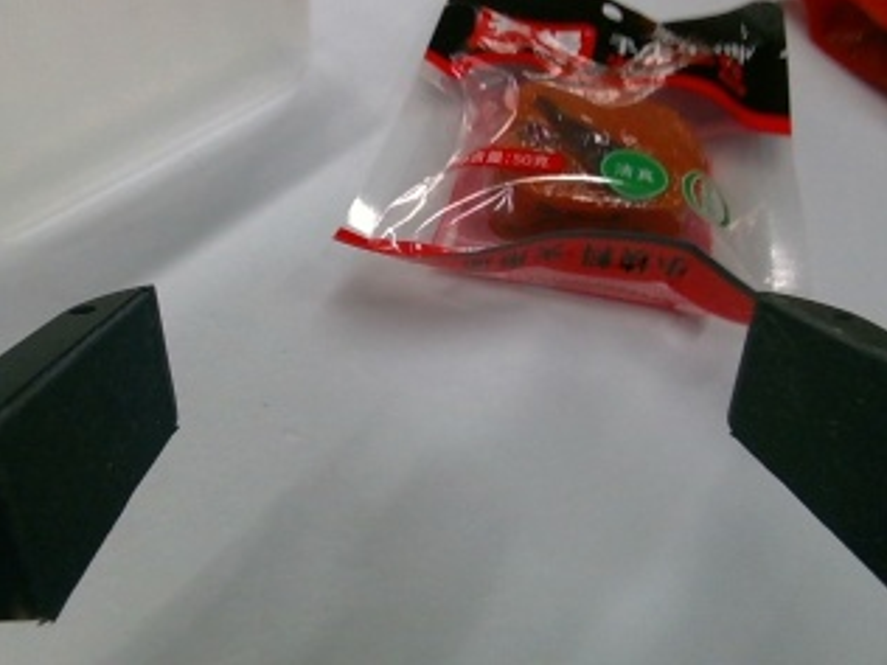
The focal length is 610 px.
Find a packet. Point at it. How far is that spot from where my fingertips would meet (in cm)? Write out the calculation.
Where the fingertips would meet: at (464, 339), depth ≈ 11.2 cm
Packet: at (585, 169), depth ≈ 15.4 cm
Ahead = object depth - fingertip depth = 15.4 - 11.2 = 4.2 cm
Right of the fingertips ≈ 3.4 cm
Down from the fingertips ≈ -4.2 cm
Total distance = √(ahead² + right² + down²) = √(4.2² + 3.4² + (-4.2)²) = 6.8 cm
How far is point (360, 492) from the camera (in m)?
0.135
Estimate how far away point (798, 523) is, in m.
0.133
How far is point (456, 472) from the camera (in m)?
0.138
